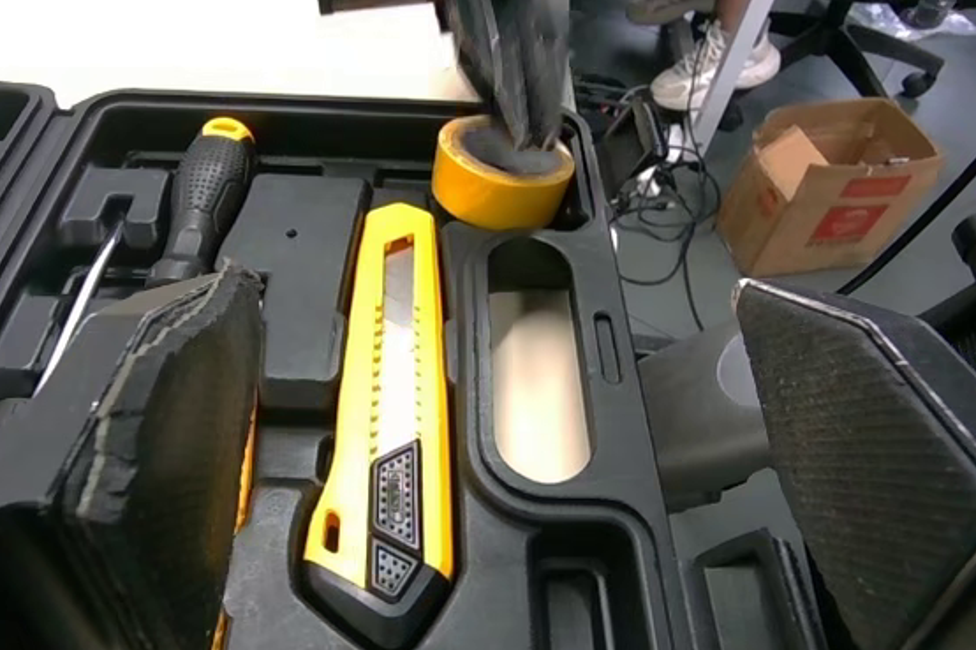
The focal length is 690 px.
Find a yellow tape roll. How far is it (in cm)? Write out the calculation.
Location: (501, 175)
Edges: (436, 155), (560, 200)
Apparent span = sqrt((560 - 436)**2 + (200 - 155)**2) = 132 px
Real span ~ 4.4 cm
Depth = focal length * real span / apparent span = 690 * 4.4 / 132 = 23.0 cm
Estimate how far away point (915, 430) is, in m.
0.064
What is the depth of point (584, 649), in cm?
16.7
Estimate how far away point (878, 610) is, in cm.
7.0
